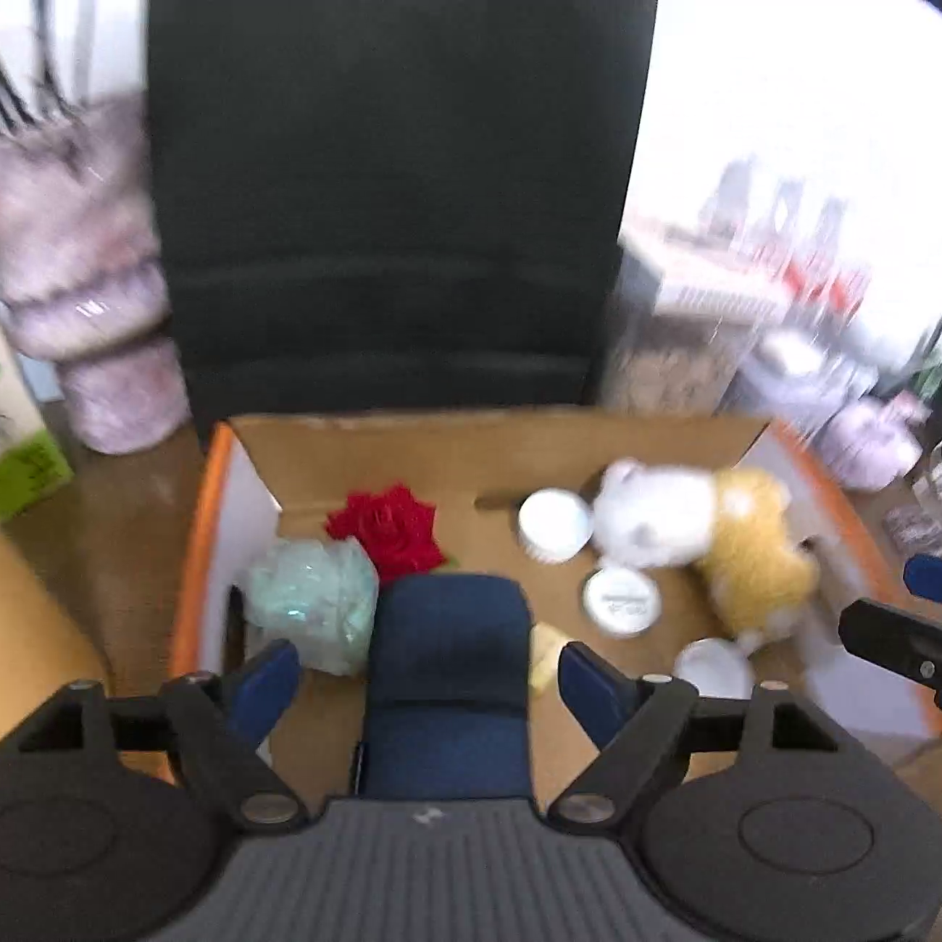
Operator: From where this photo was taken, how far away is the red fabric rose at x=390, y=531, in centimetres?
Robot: 25.9 cm
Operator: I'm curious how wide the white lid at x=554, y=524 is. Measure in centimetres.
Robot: 4.2 cm
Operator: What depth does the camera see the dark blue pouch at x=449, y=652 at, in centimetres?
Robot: 22.1 cm
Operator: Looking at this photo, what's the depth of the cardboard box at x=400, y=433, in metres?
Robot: 0.270 m
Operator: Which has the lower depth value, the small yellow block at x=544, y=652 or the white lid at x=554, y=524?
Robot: The small yellow block
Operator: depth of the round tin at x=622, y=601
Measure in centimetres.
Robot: 26.6 cm
